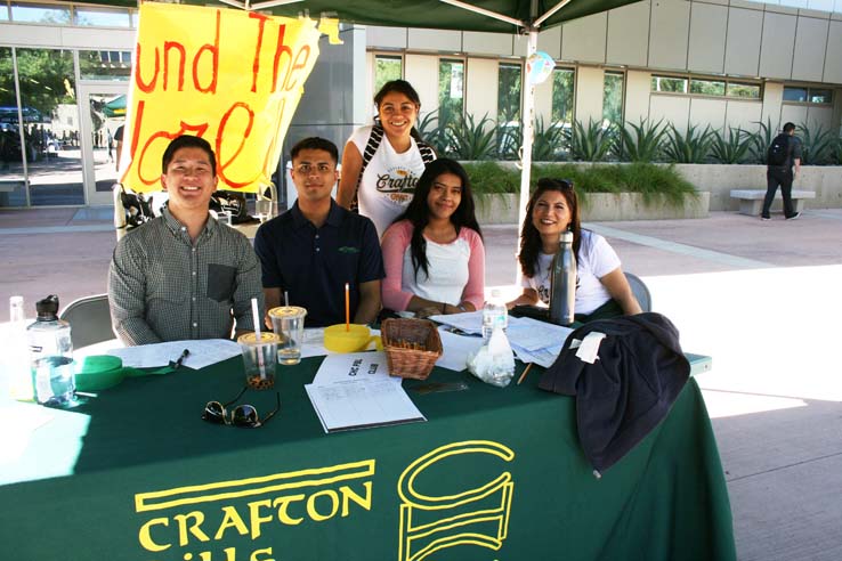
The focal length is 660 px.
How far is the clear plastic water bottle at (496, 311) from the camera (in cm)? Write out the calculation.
Endpoints: (488, 290), (487, 339)
Actual span ~ 17.6 cm
Span in the image = sqrt((488 - 487)**2 + (339 - 290)**2) = 49 px
Depth = focal length * actual span / span in the image = 660 * 17.6 / 49 = 237.1 cm
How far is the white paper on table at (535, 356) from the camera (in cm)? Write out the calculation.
Endpoints: (513, 350), (561, 348)
Actual span ~ 16.6 cm
Span in the image = sqrt((561 - 513)**2 + (350 - 348)**2) = 48 px
Depth = focal length * actual span / span in the image = 660 * 16.6 / 48 = 228.3 cm
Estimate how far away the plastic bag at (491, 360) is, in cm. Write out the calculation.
Endpoints: (505, 332), (474, 376)
Actual span ~ 16.5 cm
Span in the image = sqrt((505 - 474)**2 + (376 - 332)**2) = 54 px
Depth = focal length * actual span / span in the image = 660 * 16.5 / 54 = 201.7 cm
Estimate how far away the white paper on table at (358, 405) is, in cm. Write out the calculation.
Endpoints: (304, 387), (426, 419)
Actual span ~ 35.2 cm
Span in the image = sqrt((426 - 304)**2 + (419 - 387)**2) = 126 px
Depth = focal length * actual span / span in the image = 660 * 35.2 / 126 = 184.4 cm
